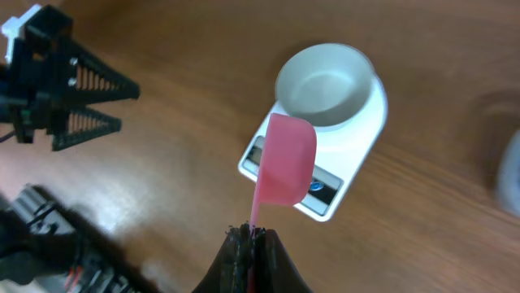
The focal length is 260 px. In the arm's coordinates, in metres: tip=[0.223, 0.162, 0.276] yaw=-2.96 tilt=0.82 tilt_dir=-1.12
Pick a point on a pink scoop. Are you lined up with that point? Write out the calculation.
Pink scoop: at (284, 180)
Going straight down, the gripper lands at: (317, 244)
Gap right in the picture ≈ 0.008 m (measured in the arm's xy plane; from this camera angle, the point appears left of the landing spot)
Gap up in the picture ≈ 0.026 m
Picture right, in the arm's axes = (cos(yaw), sin(yaw)) = (cos(-2.96), sin(-2.96)) = (-0.984, -0.181)
Picture up, in the arm's axes = (-sin(yaw), cos(yaw)) = (0.181, -0.984)
Move = gap right × picture right + gap up × picture up = 0.008 × (-0.984, -0.181) + 0.026 × (0.181, -0.984) = (-0.003, -0.027) m
Target = tip + move = (0.223, 0.162) + (-0.003, -0.027) = (0.220, 0.135) m
Distance to move = √((-0.003)² + (-0.027)²) = 0.027 m
Lined up (within 0.02 m)? 0.027 ≥ 0.02, so no
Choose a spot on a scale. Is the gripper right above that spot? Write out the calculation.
Scale: at (347, 138)
Going straight down, the gripper lands at: (317, 244)
Gap right in the picture ≈ 0.051 m
Gap up in the picture ≈ 0.132 m
Picture right, in the arm's axes = (cos(yaw), sin(yaw)) = (cos(-2.96), sin(-2.96)) = (-0.984, -0.181)
Picture up, in the arm's axes = (-sin(yaw), cos(yaw)) = (0.181, -0.984)
Move = gap right × picture right + gap up × picture up = 0.051 × (-0.984, -0.181) + 0.132 × (0.181, -0.984) = (-0.026, -0.139) m
Target = tip + move = (0.223, 0.162) + (-0.026, -0.139) = (0.197, 0.023) m
Distance to move = √((-0.026)² + (-0.139)²) = 0.141 m
Lined up (within 0.02 m)? 0.141 ≥ 0.02, so no
